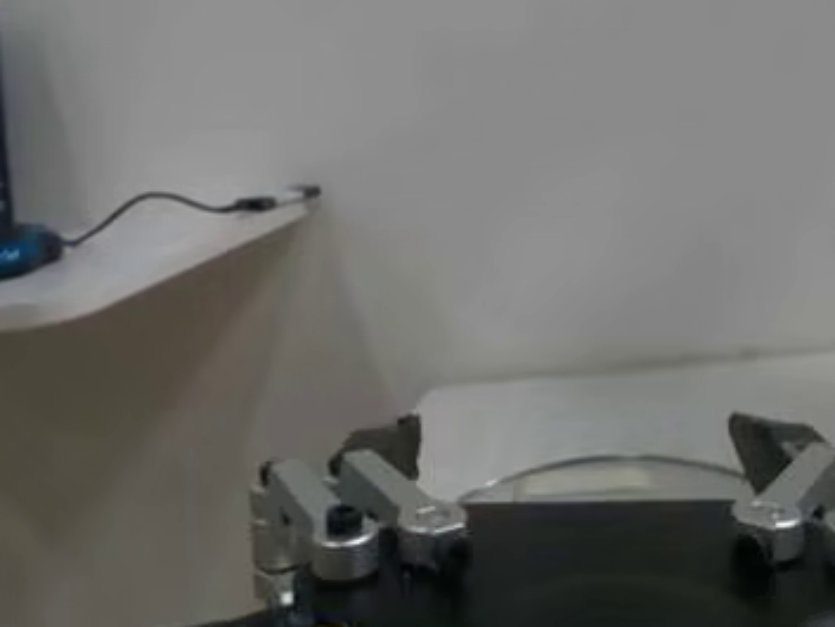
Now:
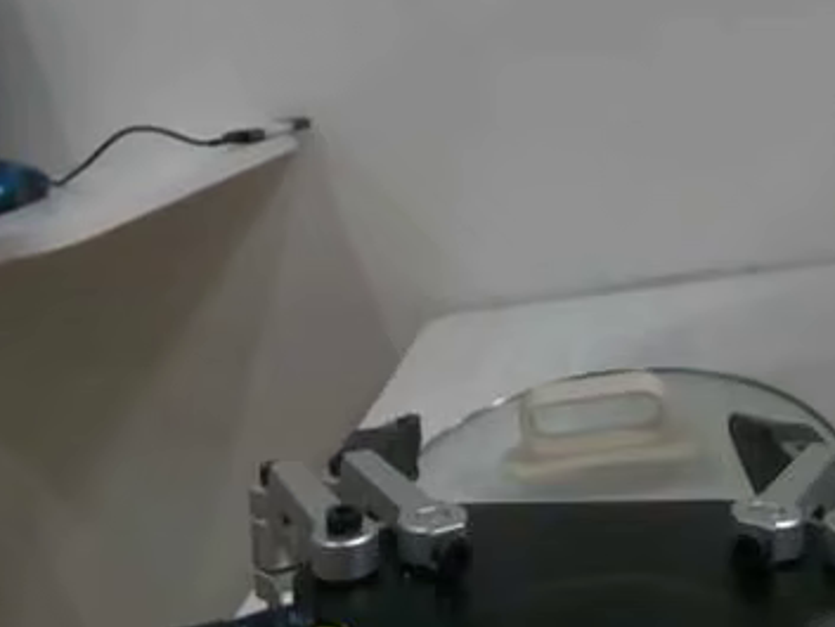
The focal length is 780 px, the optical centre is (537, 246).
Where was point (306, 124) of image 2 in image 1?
[316, 192]
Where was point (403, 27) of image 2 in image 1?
[416, 104]
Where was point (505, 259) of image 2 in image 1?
[506, 332]
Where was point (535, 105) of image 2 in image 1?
[542, 184]
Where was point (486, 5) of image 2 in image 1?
[497, 87]
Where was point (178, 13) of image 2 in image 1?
[200, 80]
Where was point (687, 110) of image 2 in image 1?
[690, 195]
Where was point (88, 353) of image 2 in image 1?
[88, 407]
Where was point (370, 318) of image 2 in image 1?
[369, 384]
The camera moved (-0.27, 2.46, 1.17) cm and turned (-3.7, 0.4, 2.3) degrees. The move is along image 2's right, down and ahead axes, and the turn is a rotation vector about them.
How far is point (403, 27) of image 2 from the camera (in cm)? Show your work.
Match in image 1: (416, 104)
Lens distortion: small
With the camera's turn undone = (416, 104) rotated by (3.7, -0.4, -2.3) degrees = (402, 56)
Disparity in y = 56 - 27 = 29 px
Pixels from centre = 56 - 246 = -190 px
Depth = (focal length · move down - pixels from centre · move ahead) / disparity = (780 · 2.46 - (-190) · 1.17) / 29 = (1918.8 - (-222.3)) / 29 = 2141.1 / 29 = 73.8 cm
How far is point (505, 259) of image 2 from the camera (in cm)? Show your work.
Match in image 1: (506, 332)
Lens distortion: small
With the camera's turn undone = (506, 332) rotated by (3.7, -0.4, -2.3) degrees = (503, 283)
Disparity in y = 283 - 259 = 24 px
Pixels from centre = 283 - 246 = 37 px
Depth = (focal length · move down - pixels from centre · move ahead) / disparity = (780 · 2.46 - 37 · 1.17) / 24 = (1918.8 - 43.29) / 24 = 1875.51 / 24 = 78.1 cm
